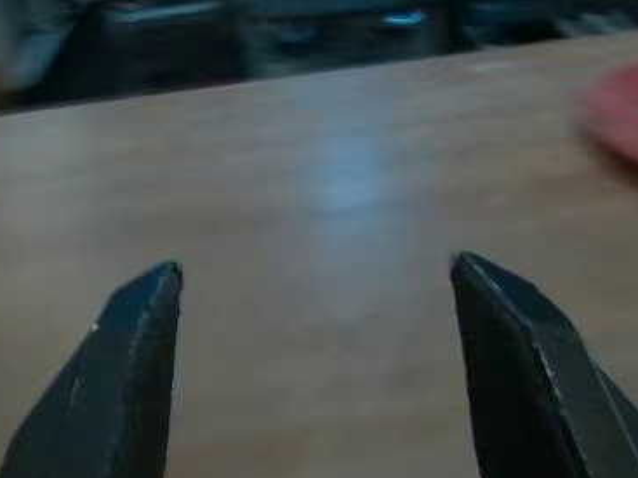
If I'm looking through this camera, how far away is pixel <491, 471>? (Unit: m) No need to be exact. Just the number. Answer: 0.10
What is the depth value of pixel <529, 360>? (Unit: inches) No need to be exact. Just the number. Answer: 3
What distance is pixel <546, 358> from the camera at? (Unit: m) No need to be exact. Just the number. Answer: 0.08
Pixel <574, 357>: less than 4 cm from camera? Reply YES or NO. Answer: NO
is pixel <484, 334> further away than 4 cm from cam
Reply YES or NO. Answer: YES
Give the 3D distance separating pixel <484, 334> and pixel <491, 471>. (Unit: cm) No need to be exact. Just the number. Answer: 2
